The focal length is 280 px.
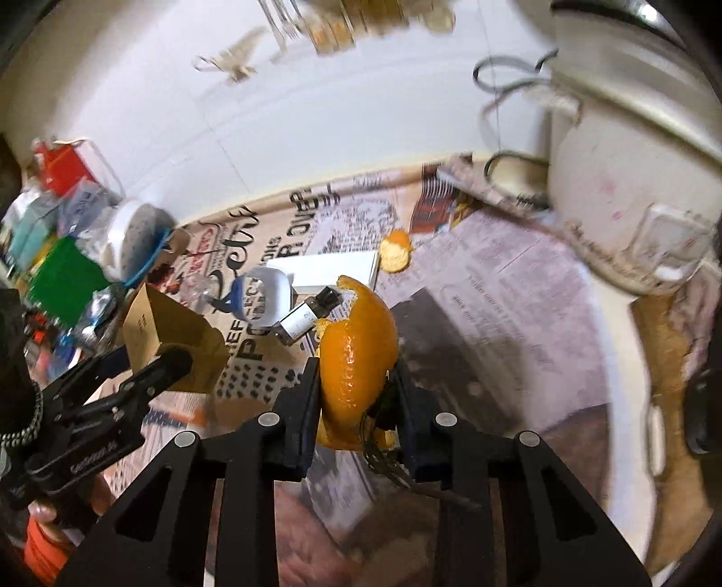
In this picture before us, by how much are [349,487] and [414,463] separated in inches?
7.02

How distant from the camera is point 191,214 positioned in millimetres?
533

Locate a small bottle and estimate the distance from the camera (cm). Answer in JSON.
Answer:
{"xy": [306, 315], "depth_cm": 29.8}

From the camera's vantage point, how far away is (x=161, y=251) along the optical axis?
49.3cm

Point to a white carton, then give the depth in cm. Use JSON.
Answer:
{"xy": [321, 266], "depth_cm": 34.0}

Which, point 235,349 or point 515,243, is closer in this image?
point 515,243

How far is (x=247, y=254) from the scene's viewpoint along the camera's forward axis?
1.450ft

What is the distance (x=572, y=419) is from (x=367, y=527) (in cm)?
19.5

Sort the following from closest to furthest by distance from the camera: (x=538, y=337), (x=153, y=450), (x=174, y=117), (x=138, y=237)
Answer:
(x=538, y=337), (x=153, y=450), (x=174, y=117), (x=138, y=237)

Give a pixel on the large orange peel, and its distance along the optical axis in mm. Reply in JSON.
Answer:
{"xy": [357, 356], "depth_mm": 101}

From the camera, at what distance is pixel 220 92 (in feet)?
1.011

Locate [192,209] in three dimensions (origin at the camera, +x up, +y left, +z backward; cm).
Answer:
(19.7, 35.6, -52.1)

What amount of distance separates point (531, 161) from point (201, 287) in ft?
1.907

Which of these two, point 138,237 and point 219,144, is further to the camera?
point 138,237

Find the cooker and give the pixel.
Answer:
(631, 181)

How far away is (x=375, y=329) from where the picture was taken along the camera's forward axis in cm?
11.0

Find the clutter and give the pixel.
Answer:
[63, 230]

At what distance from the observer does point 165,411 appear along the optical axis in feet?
0.982

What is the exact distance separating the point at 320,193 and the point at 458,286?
0.901ft

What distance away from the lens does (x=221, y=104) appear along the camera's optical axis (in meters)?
0.327

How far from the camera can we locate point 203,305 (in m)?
0.401

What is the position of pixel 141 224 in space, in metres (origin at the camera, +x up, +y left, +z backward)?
(0.161, 0.460, -0.459)
